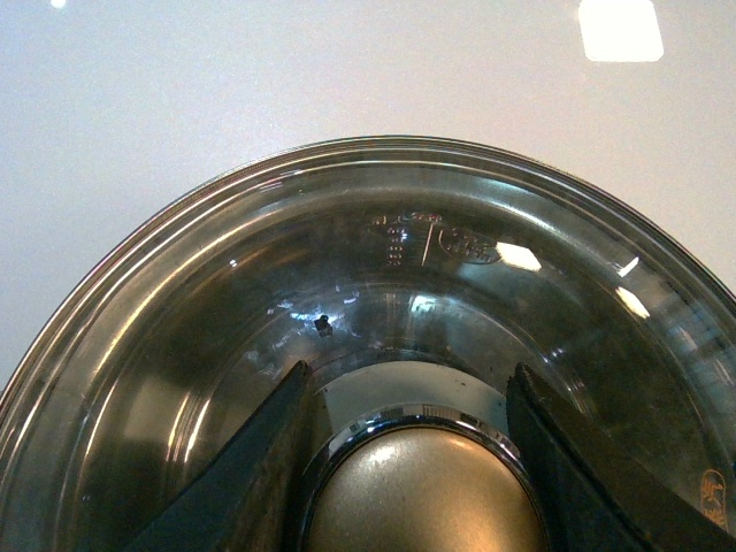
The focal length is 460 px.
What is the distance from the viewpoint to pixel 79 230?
31.8 centimetres

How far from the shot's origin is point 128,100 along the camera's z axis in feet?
1.168

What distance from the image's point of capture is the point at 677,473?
0.146 m

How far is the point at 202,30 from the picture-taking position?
380 mm

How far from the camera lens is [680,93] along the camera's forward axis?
36.1 centimetres

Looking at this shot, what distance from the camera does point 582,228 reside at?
163mm

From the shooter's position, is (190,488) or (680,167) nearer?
(190,488)

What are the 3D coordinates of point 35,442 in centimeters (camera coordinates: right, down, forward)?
(-9.7, 4.7, 13.3)

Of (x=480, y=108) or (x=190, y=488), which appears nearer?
(x=190, y=488)

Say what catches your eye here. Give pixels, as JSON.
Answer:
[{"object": "glass pot lid", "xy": [346, 265]}]

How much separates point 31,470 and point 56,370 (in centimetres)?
2.9

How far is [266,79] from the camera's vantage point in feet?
1.188

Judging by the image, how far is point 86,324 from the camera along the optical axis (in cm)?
14.0

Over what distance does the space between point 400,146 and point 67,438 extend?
0.482 feet

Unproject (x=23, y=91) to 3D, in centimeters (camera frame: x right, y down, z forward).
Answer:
(-27.1, -15.1, 36.0)

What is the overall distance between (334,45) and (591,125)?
214 mm

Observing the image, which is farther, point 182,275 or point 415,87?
point 415,87

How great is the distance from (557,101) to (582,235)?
0.795ft
